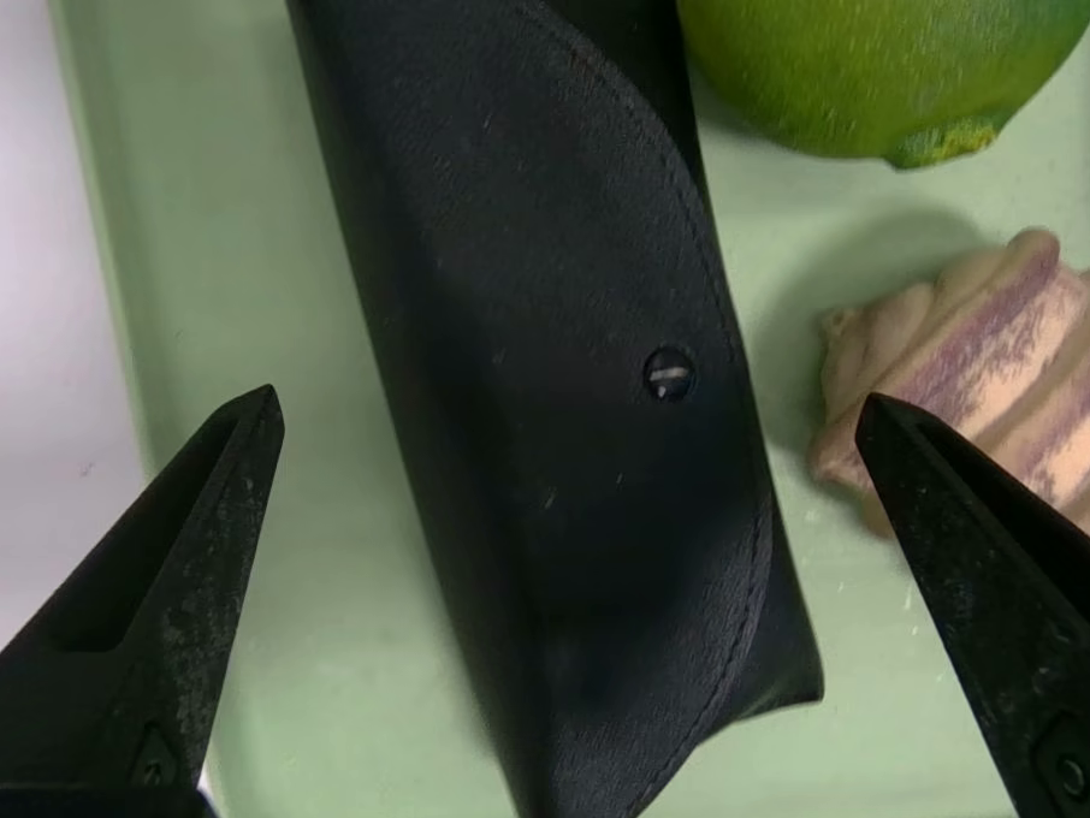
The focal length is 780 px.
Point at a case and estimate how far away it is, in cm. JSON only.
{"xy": [560, 300], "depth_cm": 13.5}
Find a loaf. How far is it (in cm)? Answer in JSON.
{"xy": [1064, 385], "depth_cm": 12.7}
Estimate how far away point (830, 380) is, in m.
0.157
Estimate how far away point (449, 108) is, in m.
0.131
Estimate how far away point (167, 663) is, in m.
0.080
